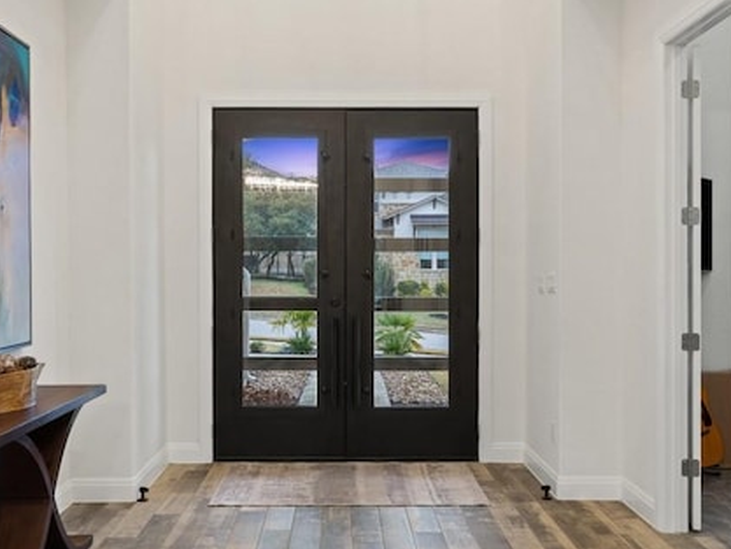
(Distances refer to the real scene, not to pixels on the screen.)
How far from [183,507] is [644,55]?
130 inches

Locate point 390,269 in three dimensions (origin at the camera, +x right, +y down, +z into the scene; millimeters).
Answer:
(157, -34, 4795)

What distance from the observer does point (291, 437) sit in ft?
15.7

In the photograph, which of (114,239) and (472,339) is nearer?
(114,239)

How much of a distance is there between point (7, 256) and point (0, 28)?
95cm

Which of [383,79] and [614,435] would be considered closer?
[614,435]

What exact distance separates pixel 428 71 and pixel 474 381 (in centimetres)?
203

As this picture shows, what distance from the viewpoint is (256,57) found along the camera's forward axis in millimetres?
4759

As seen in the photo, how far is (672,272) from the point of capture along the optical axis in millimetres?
3526

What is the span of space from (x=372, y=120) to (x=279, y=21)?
0.87m

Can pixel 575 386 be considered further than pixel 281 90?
No

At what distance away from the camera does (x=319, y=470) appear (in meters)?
4.55

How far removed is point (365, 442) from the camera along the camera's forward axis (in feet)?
15.7

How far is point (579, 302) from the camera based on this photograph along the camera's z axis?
13.3 ft

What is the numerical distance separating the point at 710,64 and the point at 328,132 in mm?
2415

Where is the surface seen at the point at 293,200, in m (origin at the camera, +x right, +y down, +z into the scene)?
(-0.47, -0.48, 4.77)

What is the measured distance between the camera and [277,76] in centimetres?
477

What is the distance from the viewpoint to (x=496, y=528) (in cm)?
354

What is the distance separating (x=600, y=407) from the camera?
4.04 metres

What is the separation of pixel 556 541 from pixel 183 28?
3703 millimetres

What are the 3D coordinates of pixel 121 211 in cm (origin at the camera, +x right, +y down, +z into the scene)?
(-130, -34, 390)
